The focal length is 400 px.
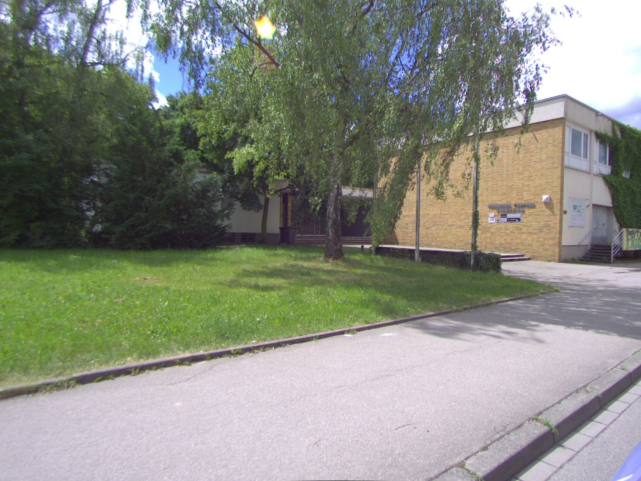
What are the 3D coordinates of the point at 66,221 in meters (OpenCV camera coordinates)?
(-9.84, -0.71, 15.98)

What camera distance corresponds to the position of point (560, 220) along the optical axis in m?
19.7

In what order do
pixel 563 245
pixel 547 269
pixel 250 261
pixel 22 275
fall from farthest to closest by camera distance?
pixel 563 245 > pixel 547 269 > pixel 250 261 > pixel 22 275

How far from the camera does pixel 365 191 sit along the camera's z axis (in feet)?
33.6

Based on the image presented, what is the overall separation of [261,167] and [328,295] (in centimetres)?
1091

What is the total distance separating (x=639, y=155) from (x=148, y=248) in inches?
1189

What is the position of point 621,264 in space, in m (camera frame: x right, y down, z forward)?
(14.27, 1.12, 18.15)

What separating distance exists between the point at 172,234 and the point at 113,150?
4458mm

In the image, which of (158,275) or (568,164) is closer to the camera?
(158,275)

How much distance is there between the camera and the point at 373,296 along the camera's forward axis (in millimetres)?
7077

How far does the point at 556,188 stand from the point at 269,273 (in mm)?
16824

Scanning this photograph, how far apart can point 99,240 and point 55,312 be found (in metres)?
13.4

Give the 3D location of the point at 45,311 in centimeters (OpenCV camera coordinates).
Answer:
(-353, 87, 530)

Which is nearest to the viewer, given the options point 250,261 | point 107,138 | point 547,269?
point 250,261

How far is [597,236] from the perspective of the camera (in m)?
23.0

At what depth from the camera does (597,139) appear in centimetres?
2202

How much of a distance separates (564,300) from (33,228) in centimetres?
1736

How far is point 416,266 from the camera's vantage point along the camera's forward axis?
1320 centimetres

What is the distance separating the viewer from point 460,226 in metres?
24.7

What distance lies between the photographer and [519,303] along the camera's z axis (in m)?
7.67

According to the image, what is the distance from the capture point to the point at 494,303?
758cm

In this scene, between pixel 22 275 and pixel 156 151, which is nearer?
pixel 22 275

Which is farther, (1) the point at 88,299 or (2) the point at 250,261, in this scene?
(2) the point at 250,261
